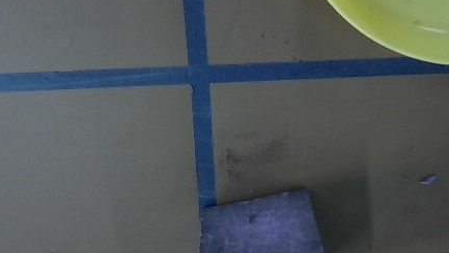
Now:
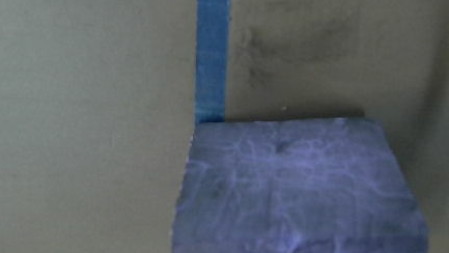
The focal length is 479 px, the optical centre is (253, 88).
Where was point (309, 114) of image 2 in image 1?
[267, 193]
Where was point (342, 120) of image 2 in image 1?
[286, 194]
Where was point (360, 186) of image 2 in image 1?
[290, 240]
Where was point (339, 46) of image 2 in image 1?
[279, 154]
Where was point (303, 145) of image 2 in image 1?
[261, 215]
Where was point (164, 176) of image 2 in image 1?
[183, 236]
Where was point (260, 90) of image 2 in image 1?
[236, 182]
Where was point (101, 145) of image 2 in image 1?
[144, 221]
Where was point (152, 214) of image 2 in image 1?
out of view
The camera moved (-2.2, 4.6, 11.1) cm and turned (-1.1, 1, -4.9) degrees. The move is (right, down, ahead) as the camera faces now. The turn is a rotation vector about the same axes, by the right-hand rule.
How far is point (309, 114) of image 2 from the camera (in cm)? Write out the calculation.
Same point in image 1: (267, 193)
Lens distortion: small
Corrected for the turn = (267, 193) rotated by (1.1, -1, 4.9) degrees = (250, 184)
Disparity in y = 184 - 114 = 70 px
Pixels from centre = 184 - 88 = 96 px
Depth = (focal length * move down - pixels from centre * move ahead) / disparity = (479 * 4.6 - 96 * 11.1) / 70 = (2203.4 - 1065.6) / 70 = 1137.8 / 70 = 16.3 cm
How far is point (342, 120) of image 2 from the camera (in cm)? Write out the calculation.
Same point in image 1: (286, 194)
Lens distortion: small
Corrected for the turn = (286, 194) rotated by (1.1, -1, 4.9) degrees = (269, 186)
Disparity in x = 269 - 342 = -73 px
Pixels from centre = 269 - 253 = 16 px
Depth = (focal length * move right - pixels from centre * move ahead) / disparity = (479 * (-2.2) - 16 * 11.1) / (-73) = (-1053.8 - 177.6) / (-73) = -1231.4 / (-73) = 16.9 cm
